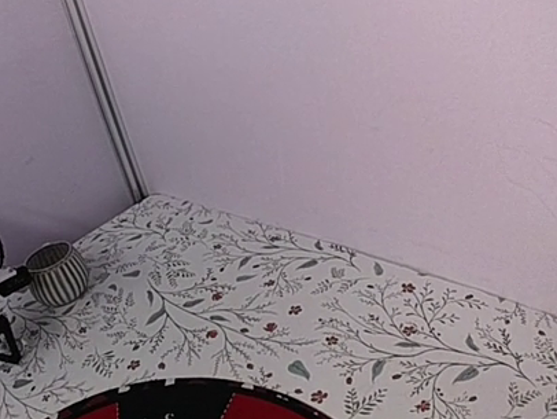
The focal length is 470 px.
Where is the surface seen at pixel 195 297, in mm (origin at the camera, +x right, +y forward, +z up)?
(-115, 635, -122)

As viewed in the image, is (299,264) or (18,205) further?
(18,205)

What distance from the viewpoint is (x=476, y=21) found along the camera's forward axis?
39.4 centimetres

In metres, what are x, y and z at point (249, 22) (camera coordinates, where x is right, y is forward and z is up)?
(-0.033, 0.578, 0.243)

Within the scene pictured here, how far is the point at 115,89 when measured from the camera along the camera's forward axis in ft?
2.872

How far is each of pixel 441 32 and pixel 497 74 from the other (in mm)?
68

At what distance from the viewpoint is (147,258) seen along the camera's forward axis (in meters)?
0.749

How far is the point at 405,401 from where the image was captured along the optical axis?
42.5 centimetres

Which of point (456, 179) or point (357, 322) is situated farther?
point (357, 322)

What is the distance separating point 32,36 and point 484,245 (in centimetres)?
83.2

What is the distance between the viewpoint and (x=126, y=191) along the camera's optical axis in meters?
0.992

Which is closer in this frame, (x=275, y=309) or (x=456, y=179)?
(x=456, y=179)

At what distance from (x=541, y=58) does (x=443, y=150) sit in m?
0.153

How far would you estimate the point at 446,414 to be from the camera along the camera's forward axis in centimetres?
40.1

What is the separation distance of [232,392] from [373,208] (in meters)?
0.290

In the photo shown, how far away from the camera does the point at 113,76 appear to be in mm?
857

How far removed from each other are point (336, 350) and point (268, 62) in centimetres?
36.6

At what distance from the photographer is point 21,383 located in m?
0.527

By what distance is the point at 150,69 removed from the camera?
0.768m

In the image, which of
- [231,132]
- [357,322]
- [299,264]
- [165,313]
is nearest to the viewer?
[357,322]

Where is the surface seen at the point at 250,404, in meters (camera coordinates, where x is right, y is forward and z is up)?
(-0.026, 0.454, -0.200)

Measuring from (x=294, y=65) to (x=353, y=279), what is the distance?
0.928ft

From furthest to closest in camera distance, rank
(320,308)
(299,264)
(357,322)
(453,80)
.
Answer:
1. (299,264)
2. (320,308)
3. (357,322)
4. (453,80)
